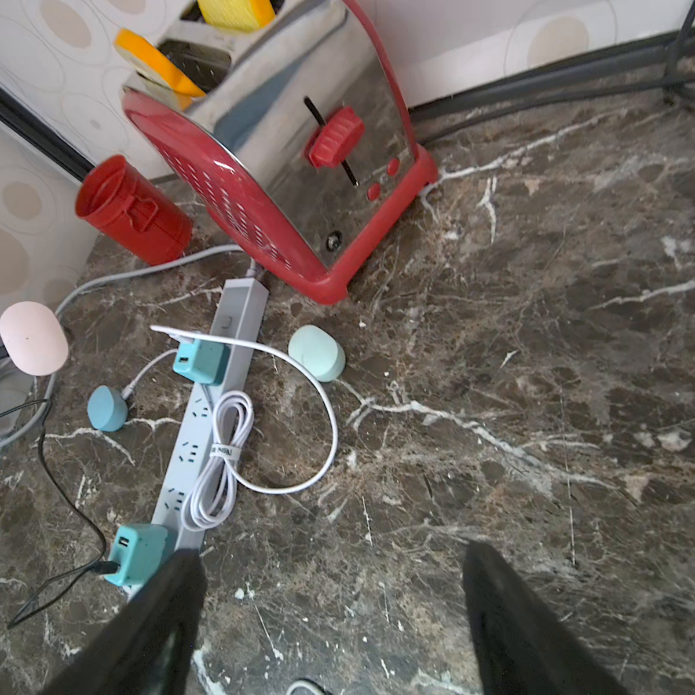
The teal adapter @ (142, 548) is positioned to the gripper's left.
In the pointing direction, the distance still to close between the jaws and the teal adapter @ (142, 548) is 155 mm.
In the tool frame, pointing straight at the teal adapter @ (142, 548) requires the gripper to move down.
